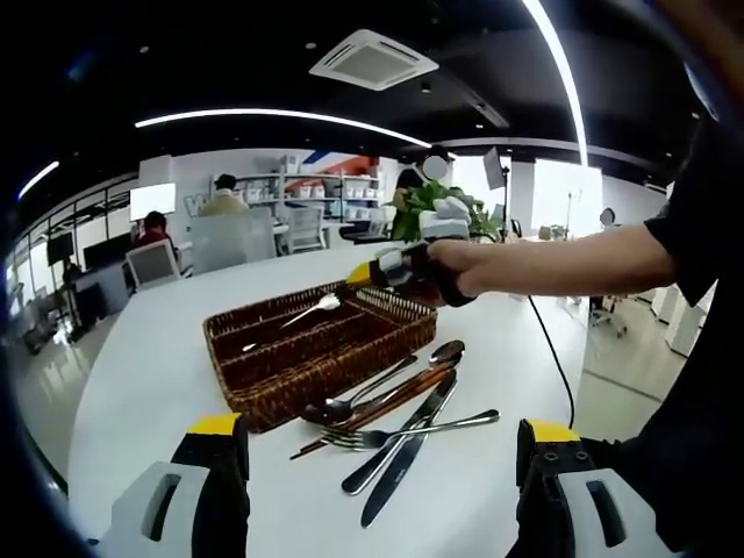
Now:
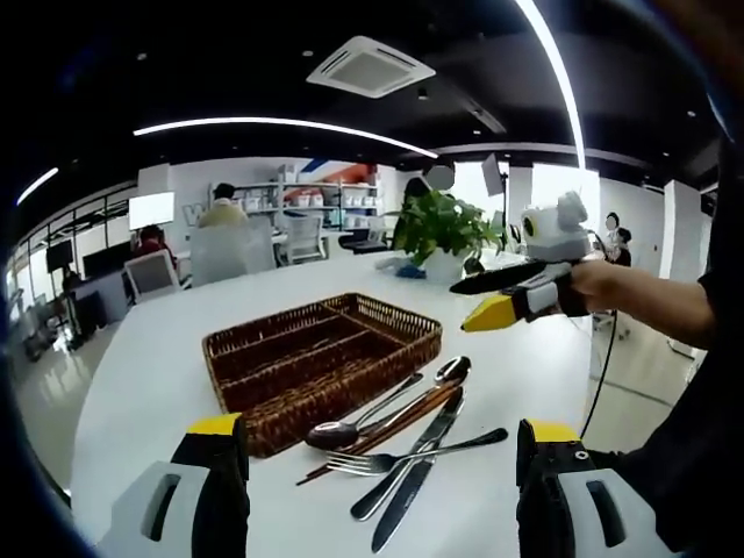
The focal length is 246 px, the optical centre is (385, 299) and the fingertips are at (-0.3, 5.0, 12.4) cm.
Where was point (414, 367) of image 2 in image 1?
[409, 350]
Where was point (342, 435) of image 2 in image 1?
[337, 411]
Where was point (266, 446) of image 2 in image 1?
[262, 421]
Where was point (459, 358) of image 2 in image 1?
[453, 341]
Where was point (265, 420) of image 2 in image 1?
[262, 394]
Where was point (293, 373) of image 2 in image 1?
[291, 352]
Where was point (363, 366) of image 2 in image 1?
[359, 347]
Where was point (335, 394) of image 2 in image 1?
[331, 371]
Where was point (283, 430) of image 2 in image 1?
[279, 405]
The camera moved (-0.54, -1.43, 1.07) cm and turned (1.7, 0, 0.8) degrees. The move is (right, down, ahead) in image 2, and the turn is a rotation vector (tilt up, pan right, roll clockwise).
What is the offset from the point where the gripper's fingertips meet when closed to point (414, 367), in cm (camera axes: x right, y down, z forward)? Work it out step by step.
Match in image 1: (409, 350)
Lens distortion: too large to triangulate
Depth by eye: about 34.6 cm
Right of the camera: about 4.2 cm
Down from the camera: about 10.0 cm
From the fingertips = (right, down, depth) - fingertips = (4.2, 10.0, 34.6) - (-0.3, 5.0, 12.4) = (4.5, 5.0, 22.2) cm
Between the fingers? no
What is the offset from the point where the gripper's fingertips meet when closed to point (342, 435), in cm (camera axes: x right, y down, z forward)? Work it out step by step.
Match in image 1: (337, 411)
Lens distortion: too large to triangulate
Depth by eye: about 22.0 cm
Right of the camera: about -4.3 cm
Down from the camera: about 13.8 cm
From the fingertips = (right, down, depth) - fingertips = (-4.3, 13.8, 22.0) - (-0.3, 5.0, 12.4) = (-4.0, 8.8, 9.6) cm
Between the fingers? no
